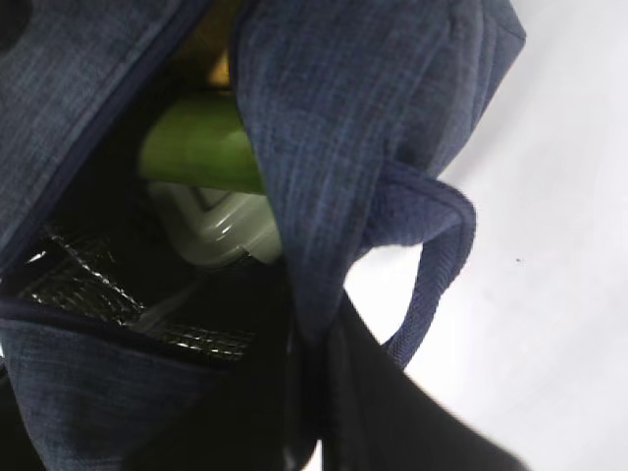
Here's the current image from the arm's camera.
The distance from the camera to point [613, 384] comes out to 30.4 cm.
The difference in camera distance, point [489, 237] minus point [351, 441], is 23.3 cm.
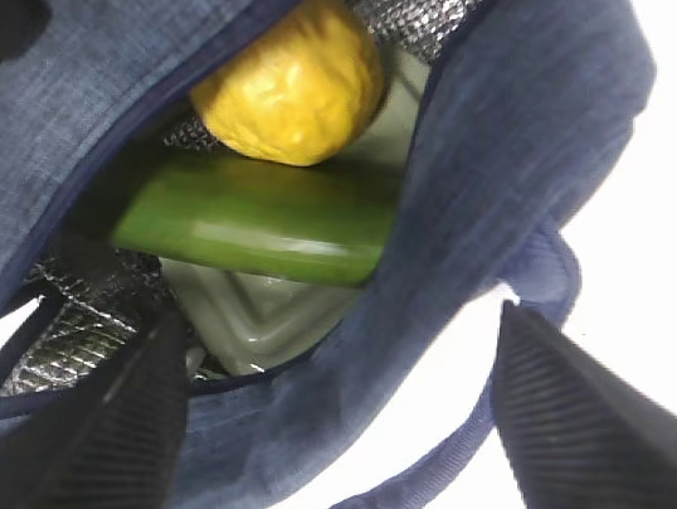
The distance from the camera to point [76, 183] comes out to 14.2 cm.
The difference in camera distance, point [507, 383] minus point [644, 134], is -19.0 cm.
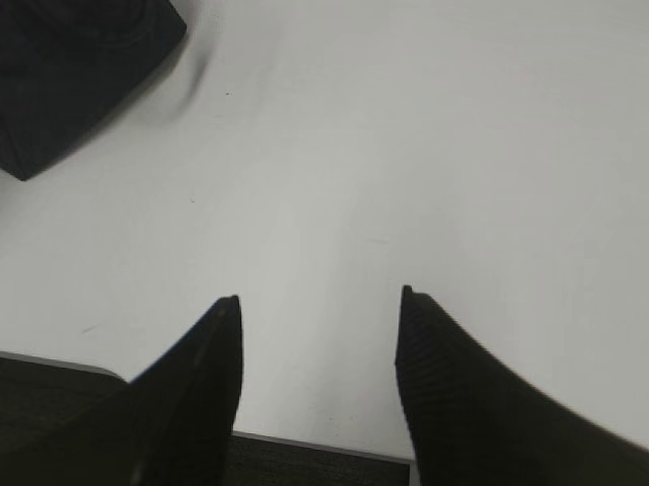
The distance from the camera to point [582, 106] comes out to 46.2 cm.
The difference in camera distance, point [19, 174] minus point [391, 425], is 9.2 cm.
